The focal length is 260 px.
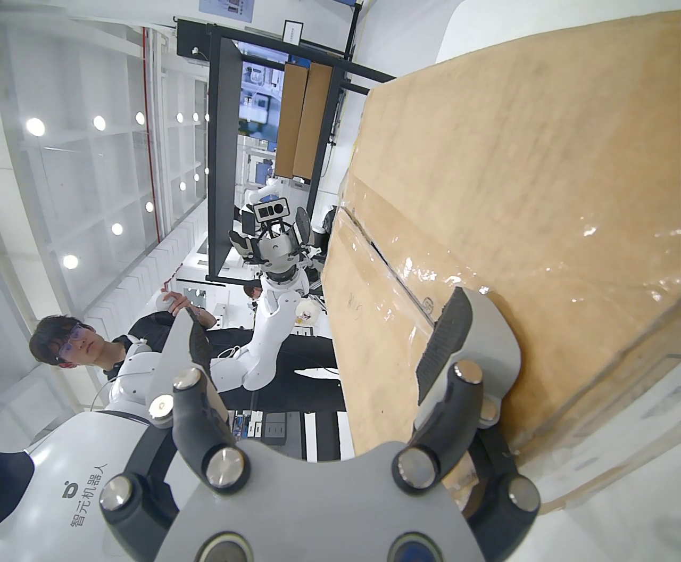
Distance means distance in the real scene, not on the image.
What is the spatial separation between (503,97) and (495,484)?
12.6cm

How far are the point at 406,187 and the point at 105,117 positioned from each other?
558.3 cm

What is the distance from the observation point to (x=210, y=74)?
0.660m

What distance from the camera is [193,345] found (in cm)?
9.4

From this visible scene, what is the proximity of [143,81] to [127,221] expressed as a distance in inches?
95.10

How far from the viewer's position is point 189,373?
0.257 ft

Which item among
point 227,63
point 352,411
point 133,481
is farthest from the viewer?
point 227,63

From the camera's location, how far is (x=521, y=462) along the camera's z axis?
7.6cm

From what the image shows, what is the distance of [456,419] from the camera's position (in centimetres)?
6.6

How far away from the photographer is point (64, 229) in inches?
134.60

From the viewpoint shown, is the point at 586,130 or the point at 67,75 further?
the point at 67,75

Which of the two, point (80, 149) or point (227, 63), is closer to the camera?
point (227, 63)

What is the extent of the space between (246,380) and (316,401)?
453 mm

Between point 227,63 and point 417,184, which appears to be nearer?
point 417,184

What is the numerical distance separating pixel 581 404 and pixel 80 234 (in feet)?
17.439

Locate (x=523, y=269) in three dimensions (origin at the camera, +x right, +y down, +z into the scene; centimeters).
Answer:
(5.9, -0.4, 7.9)

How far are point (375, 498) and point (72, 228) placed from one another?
5216 mm

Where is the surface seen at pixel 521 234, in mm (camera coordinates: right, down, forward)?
(60, -15, 81)

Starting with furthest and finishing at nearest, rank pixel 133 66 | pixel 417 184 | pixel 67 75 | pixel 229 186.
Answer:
pixel 133 66 → pixel 67 75 → pixel 229 186 → pixel 417 184

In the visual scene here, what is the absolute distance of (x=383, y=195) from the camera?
199 millimetres

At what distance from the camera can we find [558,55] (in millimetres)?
70

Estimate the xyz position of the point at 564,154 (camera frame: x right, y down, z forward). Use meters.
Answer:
(0.065, -0.036, 0.068)

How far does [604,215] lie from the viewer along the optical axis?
0.190 ft
